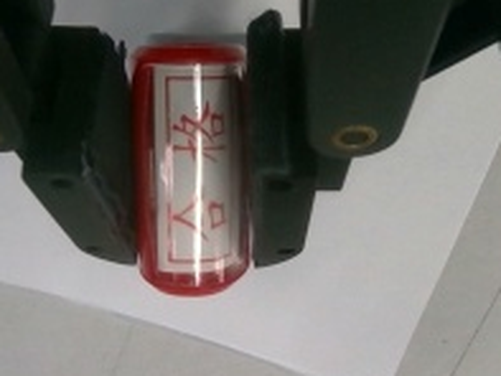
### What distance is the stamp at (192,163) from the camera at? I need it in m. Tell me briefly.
Maybe 0.100 metres.

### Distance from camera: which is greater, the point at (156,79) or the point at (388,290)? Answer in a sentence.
That would be the point at (388,290).

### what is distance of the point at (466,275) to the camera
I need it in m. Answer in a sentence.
It's roughly 0.155 metres from the lens.

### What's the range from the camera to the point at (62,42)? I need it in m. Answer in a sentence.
I'd say 0.088 metres.

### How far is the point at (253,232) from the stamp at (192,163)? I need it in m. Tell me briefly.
About 0.017 metres, straight-line.

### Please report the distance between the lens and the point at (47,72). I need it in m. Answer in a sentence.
That's 0.085 metres.

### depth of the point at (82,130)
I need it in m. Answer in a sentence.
The camera is 0.082 metres from the point at (82,130).

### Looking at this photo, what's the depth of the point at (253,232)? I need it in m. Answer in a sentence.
The point at (253,232) sits about 0.103 metres away.

